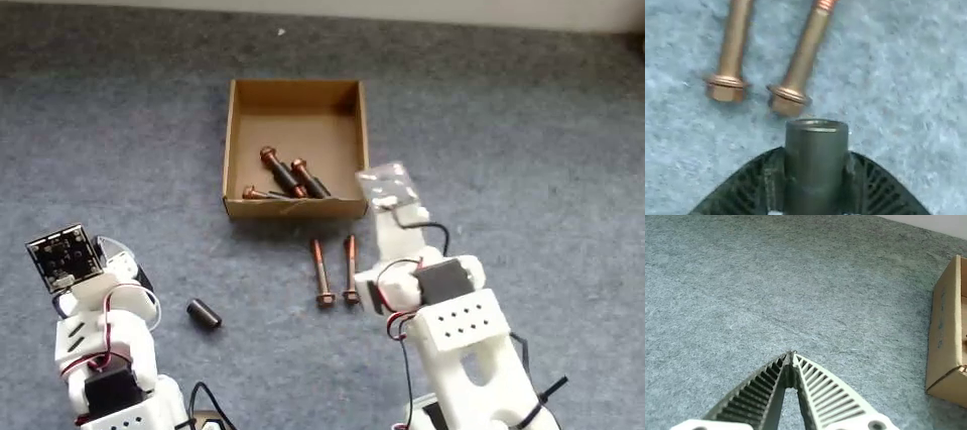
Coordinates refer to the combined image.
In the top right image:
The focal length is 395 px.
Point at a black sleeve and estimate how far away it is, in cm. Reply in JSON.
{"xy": [817, 137], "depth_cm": 11.3}
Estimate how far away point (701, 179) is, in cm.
18.6
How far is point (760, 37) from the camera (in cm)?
17.9
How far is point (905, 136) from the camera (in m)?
0.183
